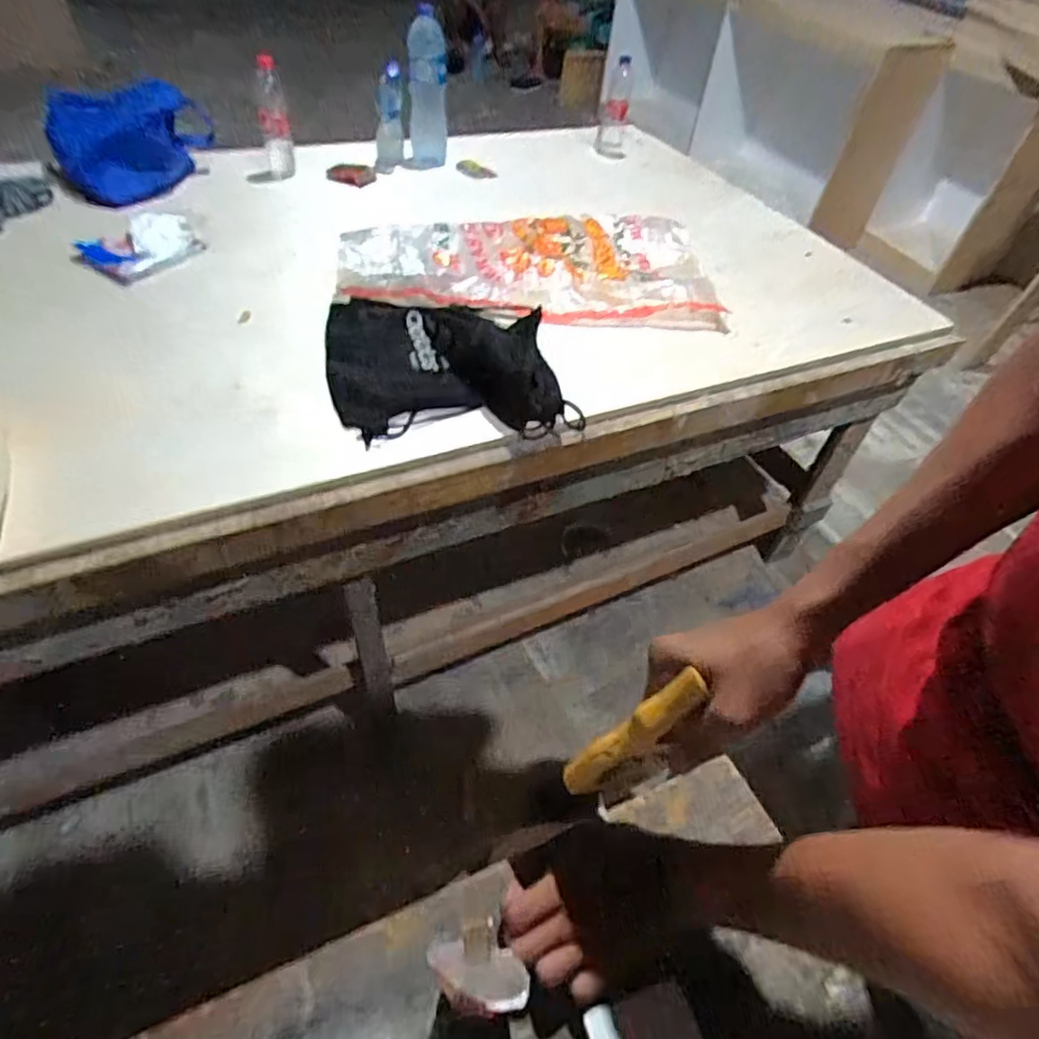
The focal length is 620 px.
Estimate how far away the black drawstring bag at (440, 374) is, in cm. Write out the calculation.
Opposite edges: (326, 383), (552, 370)
Real span ≈ 34.8 cm
Span in pixels = √((552 - 326)² + (383 - 370)²) = 226 px
Distance = focal length · real span / span in pixels = 620 · 34.8 / 226 = 95.5 cm
